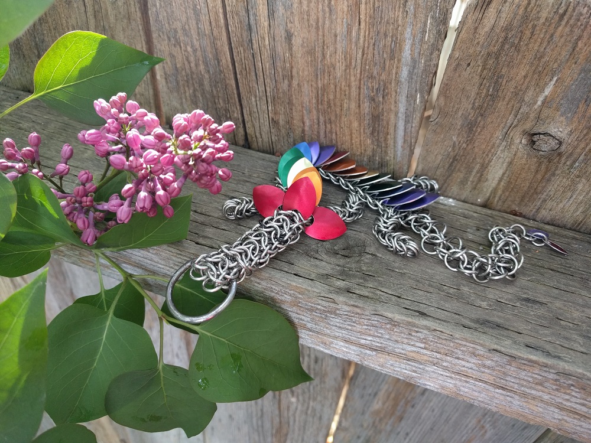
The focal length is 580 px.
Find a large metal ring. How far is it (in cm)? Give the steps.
Location: (196, 317)
Opposite edges: (166, 287), (223, 309)
Apparent size = √((223 - 166)² + (309 - 287)²) = 61 px
True size ≈ 2.3 cm
Depth = focal length × true size / apparent size = 580 × 2.3 / 61 = 21.9 cm
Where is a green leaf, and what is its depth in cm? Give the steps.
Location: (88, 73)
Opposite edges: (35, 87), (162, 59)
Apparent size = √((162 - 35)² + (87 - 59)²) = 130 px
True size ≈ 5.1 cm
Depth = focal length × true size / apparent size = 580 × 5.1 / 130 = 22.8 cm
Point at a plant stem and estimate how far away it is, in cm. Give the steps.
Location: (144, 292)
Opposite edges: (96, 251), (198, 331)
Apparent size = √((198 - 96)² + (331 - 251)²) = 130 px
True size ≈ 5.0 cm
Depth = focal length × true size / apparent size = 580 × 5.0 / 130 = 22.3 cm
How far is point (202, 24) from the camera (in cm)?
26.5
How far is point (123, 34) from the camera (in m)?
0.283
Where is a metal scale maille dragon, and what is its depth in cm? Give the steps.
Location: (331, 221)
Opposite edges: (172, 277), (562, 248)
Apparent size = √((562 - 172)² + (277 - 248)²) = 391 px
True size ≈ 16.4 cm
Depth = focal length × true size / apparent size = 580 × 16.4 / 391 = 24.3 cm
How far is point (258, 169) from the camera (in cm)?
28.3
